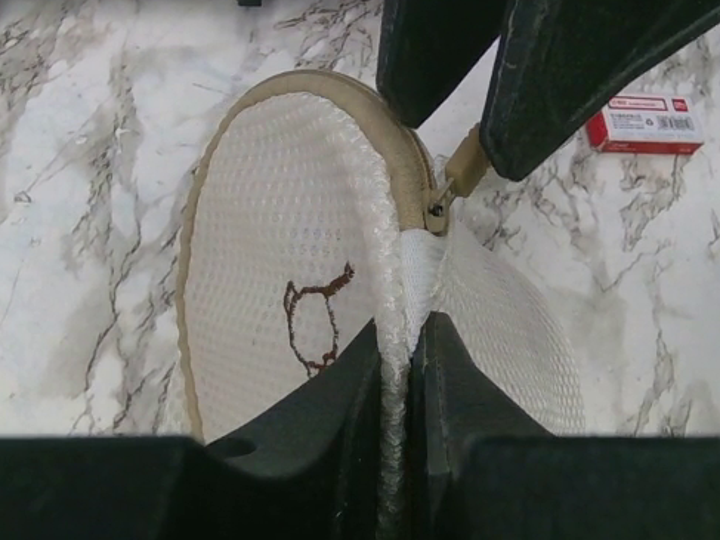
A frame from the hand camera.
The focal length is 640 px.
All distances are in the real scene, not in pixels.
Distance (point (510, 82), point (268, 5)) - 33.4cm
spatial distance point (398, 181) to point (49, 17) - 32.9cm
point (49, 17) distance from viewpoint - 37.3cm
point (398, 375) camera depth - 10.9cm
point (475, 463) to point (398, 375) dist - 7.6cm
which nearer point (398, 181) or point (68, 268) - point (398, 181)
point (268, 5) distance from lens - 39.5cm
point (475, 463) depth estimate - 3.4cm
